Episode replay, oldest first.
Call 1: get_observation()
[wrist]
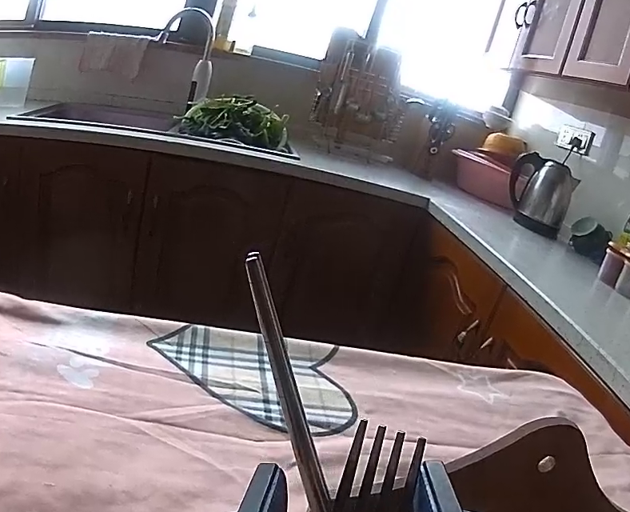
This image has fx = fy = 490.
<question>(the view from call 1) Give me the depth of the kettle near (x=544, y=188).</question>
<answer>approximately 1348 millimeters</answer>
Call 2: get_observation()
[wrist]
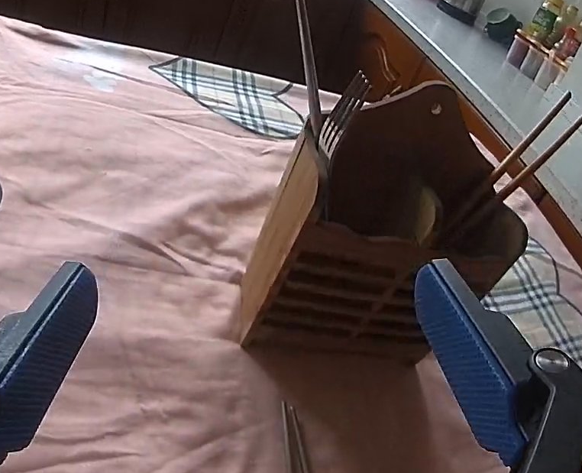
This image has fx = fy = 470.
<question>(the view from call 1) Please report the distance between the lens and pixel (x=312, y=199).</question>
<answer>approximately 1253 millimeters</answer>
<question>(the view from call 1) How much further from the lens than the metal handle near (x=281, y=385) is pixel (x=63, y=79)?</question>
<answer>approximately 1386 millimeters</answer>
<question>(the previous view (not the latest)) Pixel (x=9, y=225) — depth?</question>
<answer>approximately 1143 millimeters</answer>
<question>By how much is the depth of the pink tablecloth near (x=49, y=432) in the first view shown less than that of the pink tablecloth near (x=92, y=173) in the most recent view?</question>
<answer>63 millimeters</answer>
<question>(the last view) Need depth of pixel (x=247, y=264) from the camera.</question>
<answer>approximately 366 millimeters</answer>
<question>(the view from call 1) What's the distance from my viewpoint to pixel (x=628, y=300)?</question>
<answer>approximately 949 millimeters</answer>
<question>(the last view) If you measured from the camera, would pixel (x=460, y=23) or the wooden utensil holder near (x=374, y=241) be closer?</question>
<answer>the wooden utensil holder near (x=374, y=241)</answer>
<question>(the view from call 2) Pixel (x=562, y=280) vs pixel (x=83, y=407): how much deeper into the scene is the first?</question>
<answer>approximately 269 millimeters</answer>
